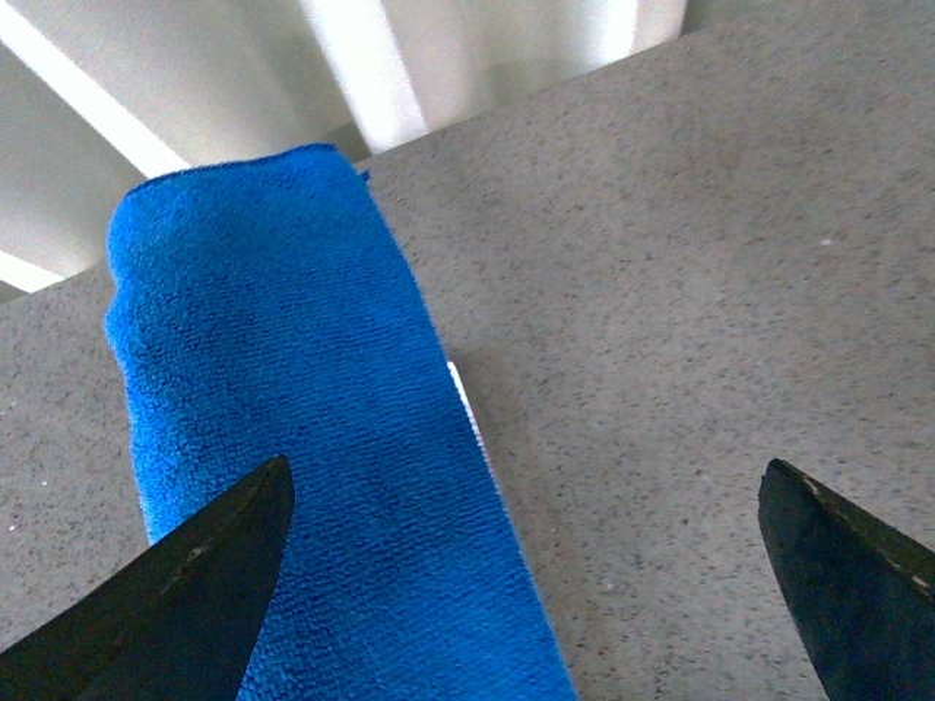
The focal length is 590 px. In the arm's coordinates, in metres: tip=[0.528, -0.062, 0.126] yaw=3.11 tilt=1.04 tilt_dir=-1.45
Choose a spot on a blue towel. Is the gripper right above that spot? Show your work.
Blue towel: at (294, 440)
Where the gripper would land: (580, 605)
Error right in the image: about -0.078 m
Error up in the image: about 0.034 m
Image right, in the arm's axes = (cos(yaw), sin(yaw)) = (cos(3.11), sin(3.11)) = (-1.000, 0.032)
Image up, in the arm's axes = (-sin(yaw), cos(yaw)) = (-0.032, -1.000)
Move = error right * image right + error up * image up = -0.078 * (-1.000, 0.032) + 0.034 * (-0.032, -1.000) = (0.077, -0.036) m
New position = tip + move = (0.528, -0.062) + (0.077, -0.036) = (0.605, -0.098) m
Length of the move = sqrt(0.077^2 + (-0.036)^2) = 0.085 m
Lined up (within 0.02 m)? 0.085 >= 0.02, so no
